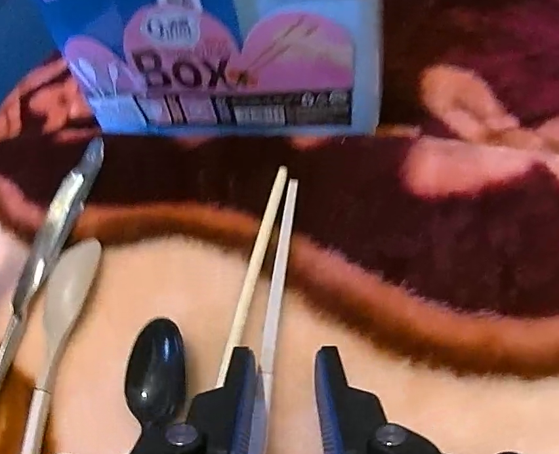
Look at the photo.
Looking at this photo, is point <356, 302> or point <375, 86> farther from where the picture was taken?
Answer:
Point <375, 86>
Need depth of point <426, 149> from the camera.
Answer:
Roughly 18.5 centimetres
Would point <201, 37> be farther from the viewpoint than point <42, 105>? Write 1 for yes and 0 for no.
Answer:
0
What is the depth value of point <295, 164>?
Answer:
Roughly 19.3 centimetres
Quick one: depth of point <298, 86>?
Answer:
Roughly 18.7 centimetres
Distance of point <356, 302> relative to point <295, 164>?
Answer:
Roughly 7.9 centimetres
How far from point <42, 105> is point <298, 86>?
Answer:
Roughly 26.7 centimetres
